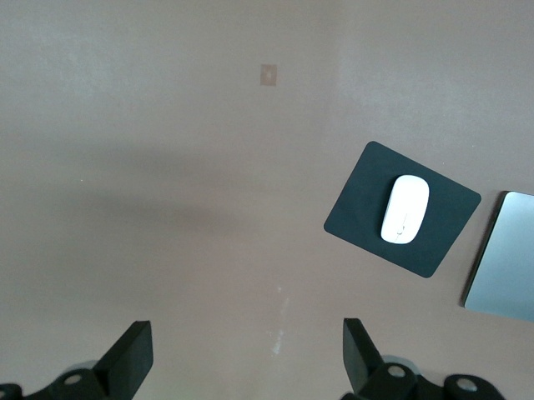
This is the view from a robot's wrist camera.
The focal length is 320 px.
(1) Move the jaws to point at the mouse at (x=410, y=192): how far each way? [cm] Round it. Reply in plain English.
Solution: 23 centimetres to the right and 5 centimetres up, then it's aligned.
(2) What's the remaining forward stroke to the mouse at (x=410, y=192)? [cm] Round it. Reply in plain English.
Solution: 33 centimetres in the pointing direction.
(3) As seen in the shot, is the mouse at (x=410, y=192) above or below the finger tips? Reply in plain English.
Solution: In the shot, the mouse at (x=410, y=192) is above the finger tips.
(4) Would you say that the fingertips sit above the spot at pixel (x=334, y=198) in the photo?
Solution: No.
